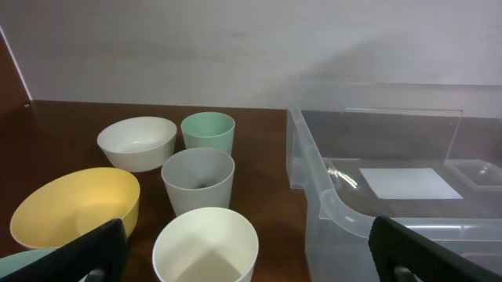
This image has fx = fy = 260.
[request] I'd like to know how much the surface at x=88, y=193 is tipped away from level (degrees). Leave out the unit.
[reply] 76
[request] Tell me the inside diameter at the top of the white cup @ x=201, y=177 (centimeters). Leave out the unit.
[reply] 7
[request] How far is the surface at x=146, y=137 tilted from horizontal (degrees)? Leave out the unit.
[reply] 57
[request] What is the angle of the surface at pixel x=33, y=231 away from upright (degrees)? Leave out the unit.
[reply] 14
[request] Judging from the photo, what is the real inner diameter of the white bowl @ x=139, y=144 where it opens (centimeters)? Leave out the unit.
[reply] 11
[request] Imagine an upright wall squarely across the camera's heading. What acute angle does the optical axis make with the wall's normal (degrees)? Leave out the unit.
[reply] 30
